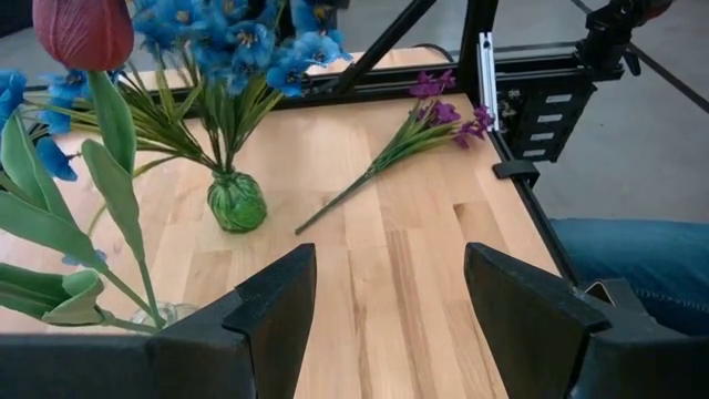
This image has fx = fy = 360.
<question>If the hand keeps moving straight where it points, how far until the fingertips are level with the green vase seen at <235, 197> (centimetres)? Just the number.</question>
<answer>30.0</answer>
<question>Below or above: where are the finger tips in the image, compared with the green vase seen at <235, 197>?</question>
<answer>Below</answer>
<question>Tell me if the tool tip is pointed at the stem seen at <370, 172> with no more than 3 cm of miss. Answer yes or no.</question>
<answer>No</answer>
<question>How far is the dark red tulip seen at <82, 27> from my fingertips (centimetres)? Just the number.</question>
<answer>15.1</answer>
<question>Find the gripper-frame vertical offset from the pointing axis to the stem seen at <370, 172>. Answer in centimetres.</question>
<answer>down 7.6</answer>
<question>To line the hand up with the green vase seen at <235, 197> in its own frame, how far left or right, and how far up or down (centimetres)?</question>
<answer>left 15.4 / down 8.2</answer>
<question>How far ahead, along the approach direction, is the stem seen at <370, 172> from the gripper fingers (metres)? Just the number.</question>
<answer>0.392</answer>
